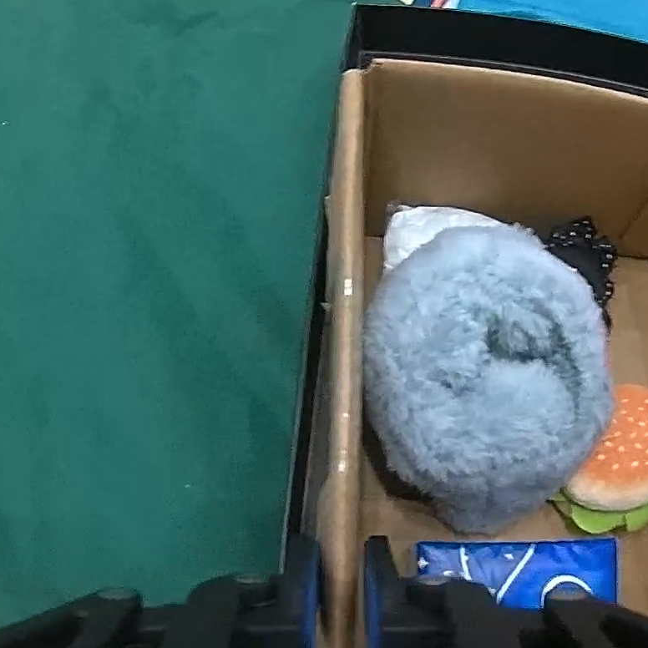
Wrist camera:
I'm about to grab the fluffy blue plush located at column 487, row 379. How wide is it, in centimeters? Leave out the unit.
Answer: 7.9
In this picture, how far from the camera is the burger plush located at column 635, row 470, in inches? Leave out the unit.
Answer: 7.5
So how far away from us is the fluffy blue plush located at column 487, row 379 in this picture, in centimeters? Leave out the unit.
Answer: 16.9
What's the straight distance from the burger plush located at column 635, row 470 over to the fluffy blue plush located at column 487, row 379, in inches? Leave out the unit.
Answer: 2.7
